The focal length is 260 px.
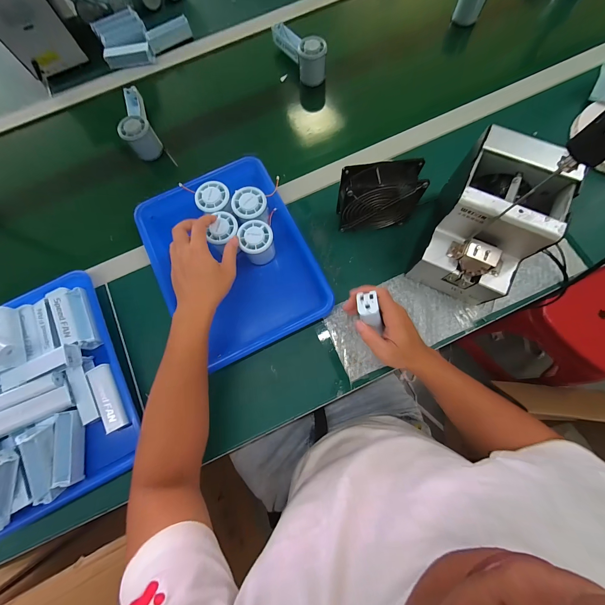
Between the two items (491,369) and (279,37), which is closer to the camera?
(279,37)

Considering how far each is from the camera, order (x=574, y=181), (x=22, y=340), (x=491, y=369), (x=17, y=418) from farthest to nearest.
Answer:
(x=491, y=369)
(x=22, y=340)
(x=17, y=418)
(x=574, y=181)

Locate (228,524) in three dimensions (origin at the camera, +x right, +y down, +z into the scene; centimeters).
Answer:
(-22.9, 68.9, 81.5)

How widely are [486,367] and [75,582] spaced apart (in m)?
1.268

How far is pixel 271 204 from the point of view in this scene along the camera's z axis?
474 millimetres

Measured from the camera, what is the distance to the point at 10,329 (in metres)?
0.410

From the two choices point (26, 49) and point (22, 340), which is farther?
point (26, 49)

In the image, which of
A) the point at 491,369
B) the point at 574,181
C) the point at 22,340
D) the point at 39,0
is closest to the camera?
the point at 574,181

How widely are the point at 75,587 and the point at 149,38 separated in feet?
3.200

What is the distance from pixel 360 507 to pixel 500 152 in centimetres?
44.8

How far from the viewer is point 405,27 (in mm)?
920

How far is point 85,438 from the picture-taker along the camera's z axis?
1.337ft

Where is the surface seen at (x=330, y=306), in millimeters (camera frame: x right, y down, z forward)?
(45, 7, 423)

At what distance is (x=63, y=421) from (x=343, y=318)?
17.75 inches

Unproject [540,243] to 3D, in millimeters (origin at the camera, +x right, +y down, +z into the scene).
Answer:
(338, -83, 373)

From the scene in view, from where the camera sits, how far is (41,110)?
2.129 feet

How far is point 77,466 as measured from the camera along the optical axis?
38.5cm

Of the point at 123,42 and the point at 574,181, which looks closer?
the point at 574,181

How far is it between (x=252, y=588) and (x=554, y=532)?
0.233 metres

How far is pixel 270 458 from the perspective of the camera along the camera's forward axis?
523mm

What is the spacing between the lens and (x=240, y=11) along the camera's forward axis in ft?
2.232

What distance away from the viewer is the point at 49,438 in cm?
37.4

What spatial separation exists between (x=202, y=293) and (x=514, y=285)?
1.645ft
